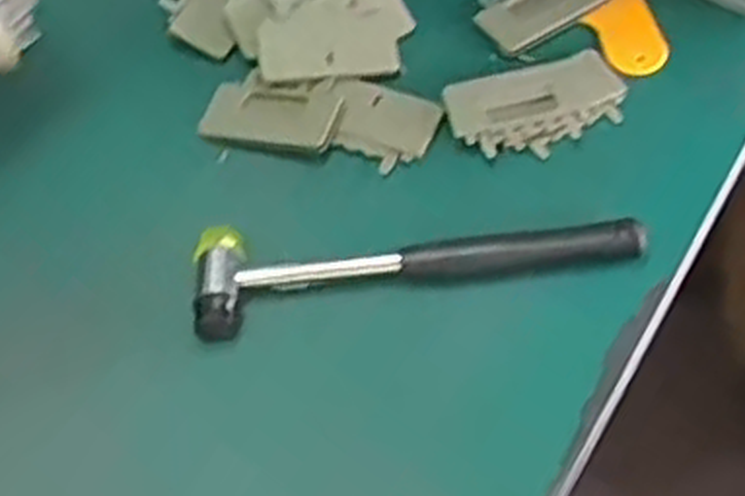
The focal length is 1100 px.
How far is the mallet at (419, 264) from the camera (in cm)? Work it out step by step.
Opposite edges: (194, 270), (642, 256)
Real size ~ 25.1 cm
Size in the image = sqrt((642 - 194)**2 + (270 - 256)**2) = 448 px
Distance = focal length * real size / size in the image = 1100 * 25.1 / 448 = 61.6 cm
